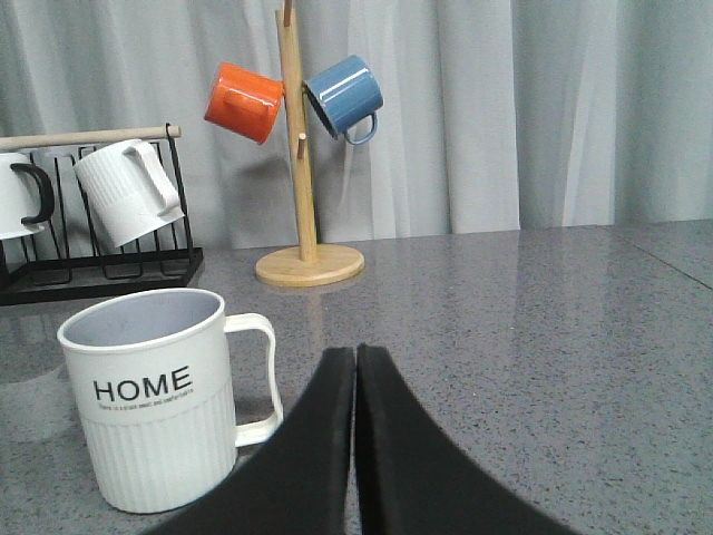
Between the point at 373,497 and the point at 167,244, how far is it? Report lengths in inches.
28.7 inches or so.
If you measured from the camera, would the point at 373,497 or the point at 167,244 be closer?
The point at 373,497 is nearer.
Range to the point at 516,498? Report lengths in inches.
Looks like 2.5 inches.
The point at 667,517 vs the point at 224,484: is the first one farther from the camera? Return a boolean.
true
